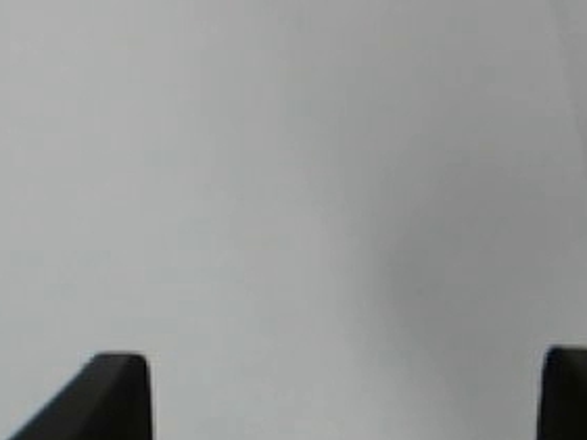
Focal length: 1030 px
Query: Quick check: how far is the surface at (x=458, y=184) from the surface at (x=343, y=59)? Use cm. Roughly is fine. Digits only.
Result: 6
Query: What is the Euclidean distance between the surface at (x=203, y=176) and the surface at (x=40, y=376)? Use cm. Roughly is fine. Digits only.
Result: 9
Query: Looking at this photo, what's the depth of the surface at (x=184, y=11)? Use cm. Roughly is fine. Digits only.
Result: 38
Query: The surface at (x=343, y=59) is how far from the camera? Use cm. Roughly is fine. Digits only.
Result: 37
Query: Distance between the surface at (x=124, y=59) and the surface at (x=184, y=11) please
Use cm. Roughly is fine. Digits only.
Result: 3
Query: Let me know whether the surface at (x=458, y=184) is farther from the camera than 90 centimetres.
Result: No.
